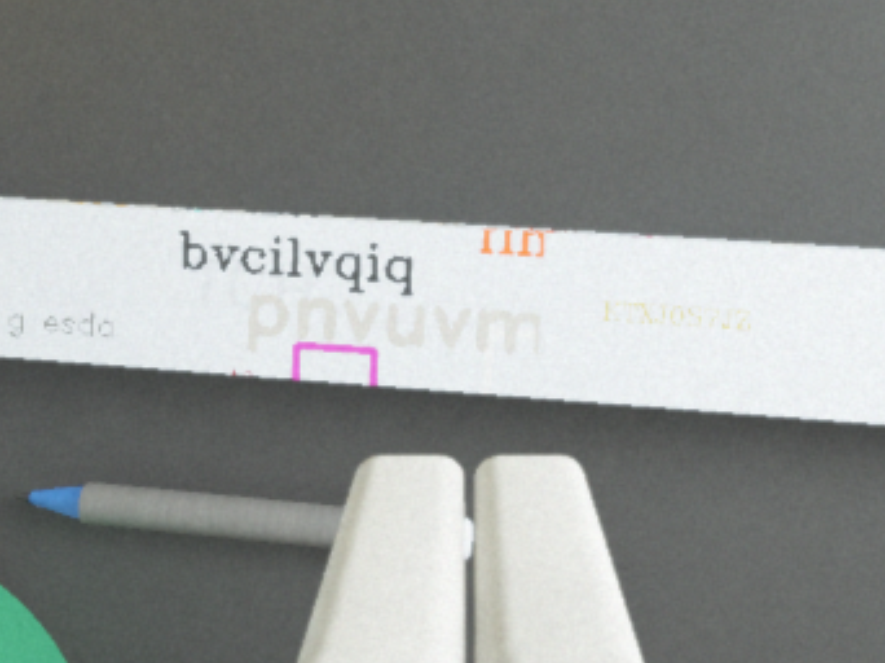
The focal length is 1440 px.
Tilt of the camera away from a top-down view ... 11°
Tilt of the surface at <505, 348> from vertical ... 90°
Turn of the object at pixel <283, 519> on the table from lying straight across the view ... 3°
